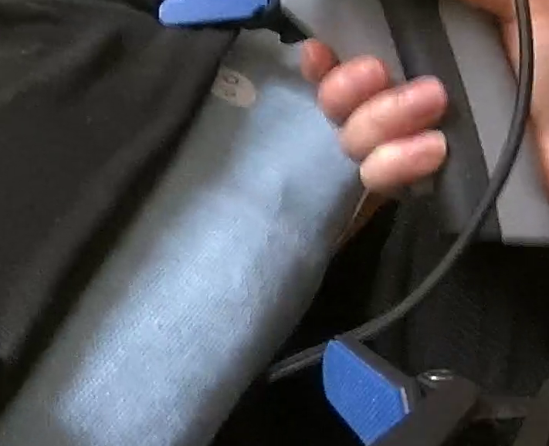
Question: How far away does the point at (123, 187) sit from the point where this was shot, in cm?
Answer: 19.5 cm.

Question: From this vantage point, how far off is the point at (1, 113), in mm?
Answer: 193 mm.

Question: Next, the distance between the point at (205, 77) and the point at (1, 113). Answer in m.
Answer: 0.096 m.

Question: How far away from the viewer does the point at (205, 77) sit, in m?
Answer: 0.255 m.

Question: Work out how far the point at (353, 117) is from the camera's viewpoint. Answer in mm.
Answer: 193 mm.

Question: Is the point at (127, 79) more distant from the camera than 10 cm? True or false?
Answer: True.

